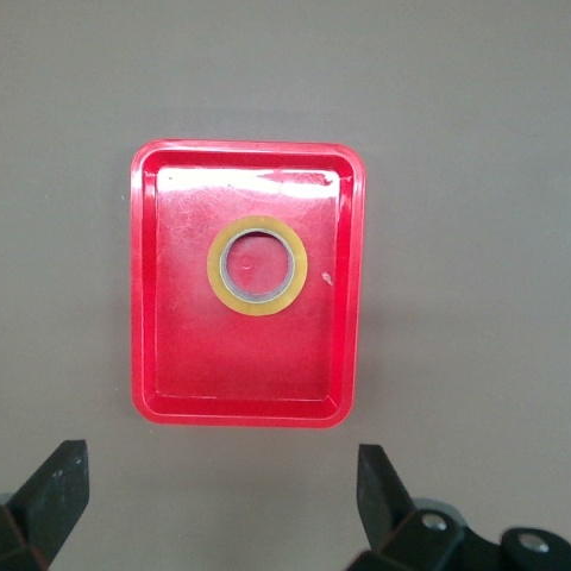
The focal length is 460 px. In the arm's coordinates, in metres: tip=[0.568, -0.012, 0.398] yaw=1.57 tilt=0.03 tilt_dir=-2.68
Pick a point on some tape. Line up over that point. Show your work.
Tape: pixel (215, 265)
Where the gripper would land: (248, 312)
Offset right in the image ~ -0.036 m
Offset up in the image ~ 0.052 m
Image right, in the arm's axes = (cos(yaw), sin(yaw)) = (cos(1.57), sin(1.57)) = (0.001, 1.000)
Image up, in the arm's axes = (-sin(yaw), cos(yaw)) = (-1.000, 0.001)
Move = offset right * image right + offset up * image up = -0.036 * (0.001, 1.000) + 0.052 * (-1.000, 0.001) = (-0.052, -0.036) m
New position = tip + move = (0.568, -0.012) + (-0.052, -0.036) = (0.516, -0.048) m
Distance to move = sqrt((-0.052)**2 + (-0.036)**2) = 0.063 m
Lined up before the move (within 0.02 m)? 0.063 >= 0.02, so no
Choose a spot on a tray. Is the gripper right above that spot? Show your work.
Tray: pixel (183, 344)
Where the gripper would land: (248, 312)
Offset right in the image ~ -0.082 m
Offset up in the image ~ -0.047 m
Image right, in the arm's axes = (cos(yaw), sin(yaw)) = (cos(1.57), sin(1.57)) = (0.001, 1.000)
Image up, in the arm's axes = (-sin(yaw), cos(yaw)) = (-1.000, 0.001)
Move = offset right * image right + offset up * image up = -0.082 * (0.001, 1.000) + (-0.047) * (-1.000, 0.001) = (0.047, -0.082) m
New position = tip + move = (0.568, -0.012) + (0.047, -0.082) = (0.615, -0.094) m
Distance to move = sqrt(0.047**2 + (-0.082)**2) = 0.095 m
Lined up (within 0.02 m)? 0.095 >= 0.02, so no
